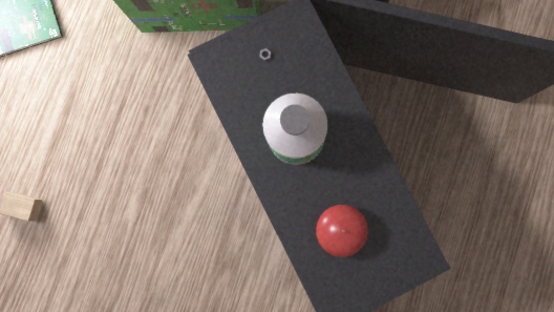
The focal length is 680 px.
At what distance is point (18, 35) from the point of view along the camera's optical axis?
3.855 ft

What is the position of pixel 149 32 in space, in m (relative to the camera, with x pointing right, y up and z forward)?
(-0.218, 0.213, 1.177)

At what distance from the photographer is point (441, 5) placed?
1164 millimetres

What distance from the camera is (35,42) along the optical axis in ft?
3.848

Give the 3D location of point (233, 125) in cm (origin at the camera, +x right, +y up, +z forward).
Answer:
(-5.3, 3.7, 83.0)

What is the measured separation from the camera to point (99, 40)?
1183 mm

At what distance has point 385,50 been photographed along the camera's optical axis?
1.009 m

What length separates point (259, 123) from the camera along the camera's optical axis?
2.719ft

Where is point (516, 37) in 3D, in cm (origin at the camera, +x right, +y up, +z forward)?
(30.1, 14.9, 82.5)

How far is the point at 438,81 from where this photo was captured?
111.9 centimetres

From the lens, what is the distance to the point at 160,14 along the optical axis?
1075 mm

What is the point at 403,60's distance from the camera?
1038 mm
